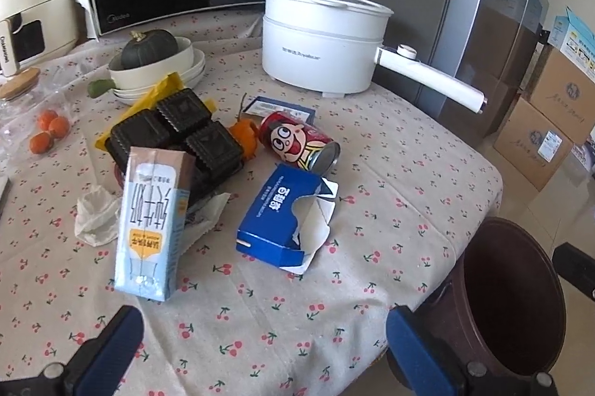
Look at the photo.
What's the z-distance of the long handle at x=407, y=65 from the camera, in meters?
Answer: Approximately 0.388 meters
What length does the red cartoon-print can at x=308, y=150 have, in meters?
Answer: Approximately 0.096 meters
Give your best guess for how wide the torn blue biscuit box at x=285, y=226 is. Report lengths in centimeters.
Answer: Approximately 7.8 centimeters
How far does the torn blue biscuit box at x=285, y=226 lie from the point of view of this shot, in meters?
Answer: Approximately 0.259 meters
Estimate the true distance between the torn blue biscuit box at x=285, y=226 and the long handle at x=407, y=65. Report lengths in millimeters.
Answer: Approximately 377 millimeters
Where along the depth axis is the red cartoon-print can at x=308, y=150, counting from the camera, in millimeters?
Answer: Approximately 288 millimeters
